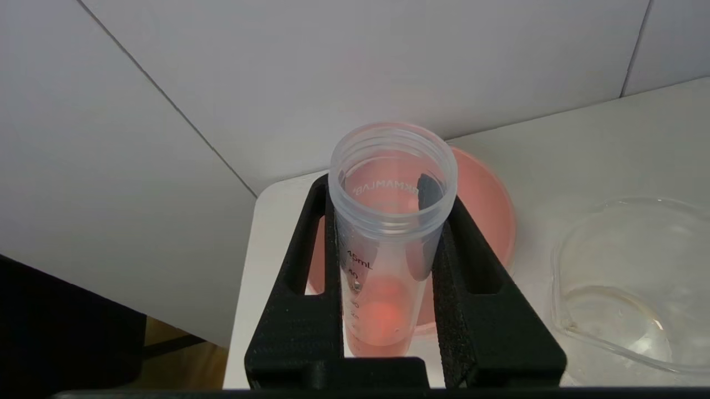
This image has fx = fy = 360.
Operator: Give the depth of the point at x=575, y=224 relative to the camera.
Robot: 11.1 inches.
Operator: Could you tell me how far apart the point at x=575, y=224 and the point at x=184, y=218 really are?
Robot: 17.8 inches.
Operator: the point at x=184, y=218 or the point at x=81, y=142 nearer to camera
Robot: The point at x=81, y=142.
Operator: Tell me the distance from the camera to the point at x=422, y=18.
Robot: 10.8 inches.
